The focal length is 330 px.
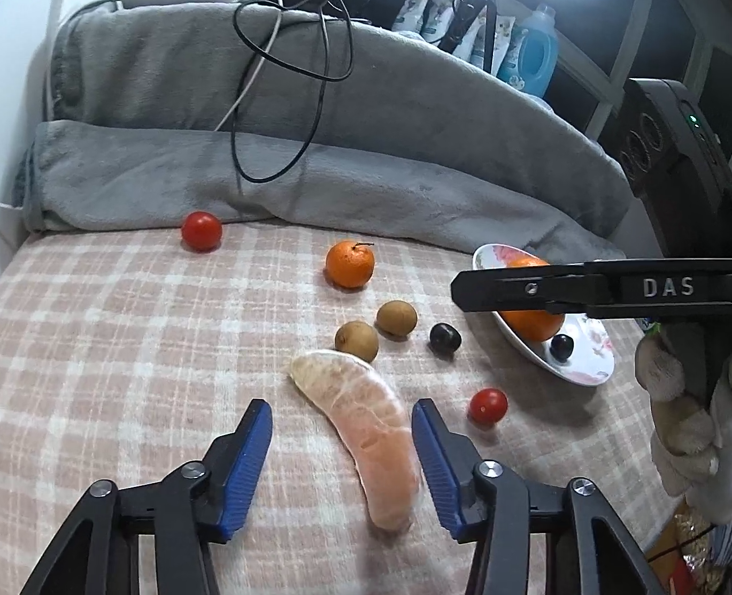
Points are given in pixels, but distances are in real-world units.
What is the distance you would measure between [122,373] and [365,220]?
0.244 m

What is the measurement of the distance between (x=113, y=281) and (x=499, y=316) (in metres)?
0.284

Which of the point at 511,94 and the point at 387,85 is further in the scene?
the point at 511,94

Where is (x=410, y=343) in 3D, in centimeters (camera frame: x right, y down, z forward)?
(3.2, 3.2, 23.4)

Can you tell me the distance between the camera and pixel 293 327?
0.687 ft

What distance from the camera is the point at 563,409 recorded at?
0.230 meters

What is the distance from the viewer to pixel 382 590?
0.346 feet

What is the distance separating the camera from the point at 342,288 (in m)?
0.253

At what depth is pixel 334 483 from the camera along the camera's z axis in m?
0.142

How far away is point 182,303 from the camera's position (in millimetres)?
193

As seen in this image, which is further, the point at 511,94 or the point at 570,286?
the point at 511,94

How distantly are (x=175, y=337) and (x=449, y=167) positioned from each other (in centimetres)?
32.5

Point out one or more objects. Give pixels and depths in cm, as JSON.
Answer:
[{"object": "peeled pomelo segment", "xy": [364, 426], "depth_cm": 15.8}, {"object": "checked cloth", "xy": [107, 341], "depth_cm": 15.2}]

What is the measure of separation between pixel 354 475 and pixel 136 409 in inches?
4.67

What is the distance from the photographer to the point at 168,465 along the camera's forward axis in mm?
119

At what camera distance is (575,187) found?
398 mm

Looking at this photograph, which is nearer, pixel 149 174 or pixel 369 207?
pixel 149 174

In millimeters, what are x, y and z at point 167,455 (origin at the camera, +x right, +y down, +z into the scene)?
(-93, 74, 122)
